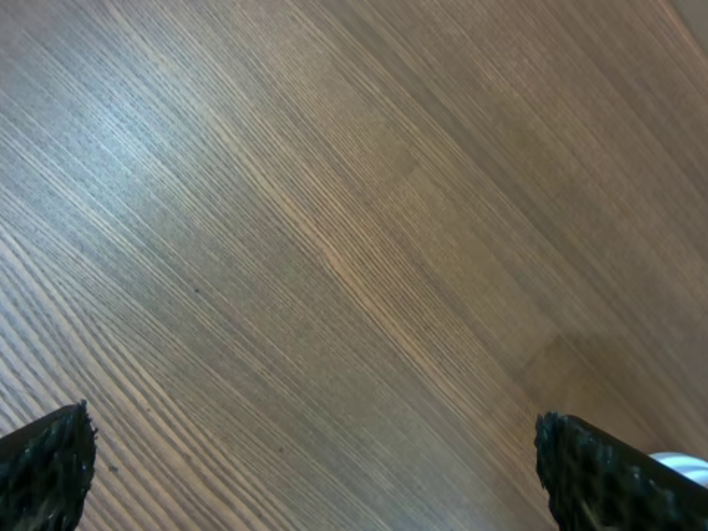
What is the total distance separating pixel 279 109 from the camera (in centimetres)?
31.0

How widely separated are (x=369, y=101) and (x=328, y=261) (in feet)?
0.38

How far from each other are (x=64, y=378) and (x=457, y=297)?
0.827 feet

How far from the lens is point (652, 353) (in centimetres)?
39.0

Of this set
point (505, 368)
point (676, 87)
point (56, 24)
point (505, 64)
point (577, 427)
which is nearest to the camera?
point (577, 427)

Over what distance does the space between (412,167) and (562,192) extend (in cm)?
12.6

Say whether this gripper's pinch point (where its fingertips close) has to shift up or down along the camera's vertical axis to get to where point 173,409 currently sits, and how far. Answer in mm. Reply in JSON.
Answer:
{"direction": "down", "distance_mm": 51}

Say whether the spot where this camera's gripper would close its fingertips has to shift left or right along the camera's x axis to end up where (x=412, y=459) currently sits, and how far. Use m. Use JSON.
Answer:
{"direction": "right", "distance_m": 0.045}

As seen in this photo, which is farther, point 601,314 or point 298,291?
point 601,314

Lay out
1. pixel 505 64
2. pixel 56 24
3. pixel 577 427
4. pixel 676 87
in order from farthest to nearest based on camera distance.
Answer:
pixel 676 87, pixel 505 64, pixel 56 24, pixel 577 427

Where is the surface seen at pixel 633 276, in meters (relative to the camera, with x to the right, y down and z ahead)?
(0.221, 0.009, 0.390)

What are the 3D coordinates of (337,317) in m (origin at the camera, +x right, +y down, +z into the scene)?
(-0.011, 0.034, 0.310)

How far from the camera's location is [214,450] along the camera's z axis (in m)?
0.28

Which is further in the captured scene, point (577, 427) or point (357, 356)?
point (357, 356)

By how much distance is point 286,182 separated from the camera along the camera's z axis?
0.31 meters

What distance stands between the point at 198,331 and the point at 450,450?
18.6 cm

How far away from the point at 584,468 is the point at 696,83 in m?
0.47

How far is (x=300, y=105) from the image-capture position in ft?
1.03

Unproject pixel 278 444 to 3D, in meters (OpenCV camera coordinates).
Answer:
(-0.047, 0.111, 0.292)

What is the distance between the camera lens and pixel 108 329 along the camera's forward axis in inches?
10.54

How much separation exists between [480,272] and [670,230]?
0.18 m

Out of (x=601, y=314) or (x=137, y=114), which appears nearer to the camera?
(x=137, y=114)

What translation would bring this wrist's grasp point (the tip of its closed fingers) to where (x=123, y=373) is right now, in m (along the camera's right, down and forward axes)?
(-0.127, 0.029, 0.173)

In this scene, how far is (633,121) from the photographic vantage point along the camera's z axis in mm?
403

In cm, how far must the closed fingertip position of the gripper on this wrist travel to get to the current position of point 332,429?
22.0

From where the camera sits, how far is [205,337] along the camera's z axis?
0.932 feet

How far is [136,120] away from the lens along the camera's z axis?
28.1cm
